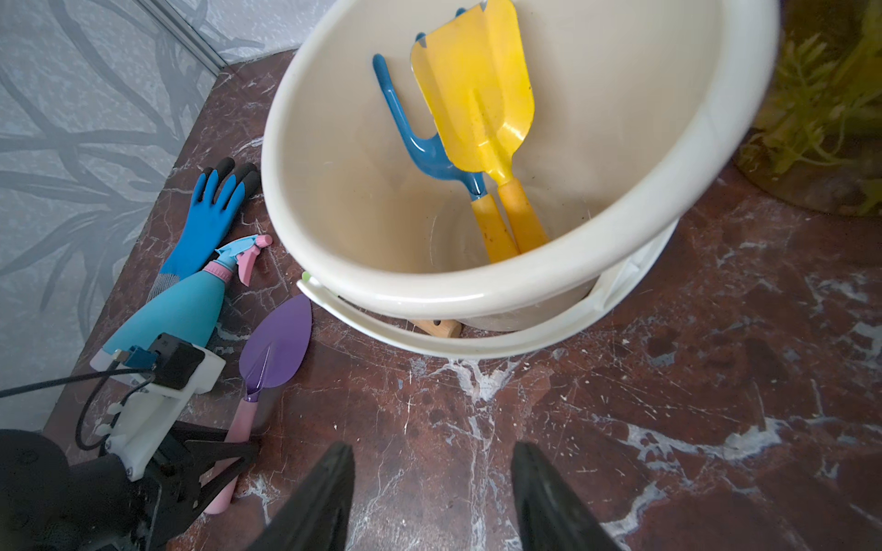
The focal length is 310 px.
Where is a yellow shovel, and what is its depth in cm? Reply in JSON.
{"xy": [466, 60], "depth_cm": 19.8}
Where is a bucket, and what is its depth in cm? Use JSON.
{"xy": [365, 205], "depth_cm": 22.6}
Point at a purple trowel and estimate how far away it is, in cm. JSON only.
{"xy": [274, 351], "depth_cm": 33.1}
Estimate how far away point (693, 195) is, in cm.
9.0
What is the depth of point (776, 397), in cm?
20.1
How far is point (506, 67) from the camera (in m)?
0.202
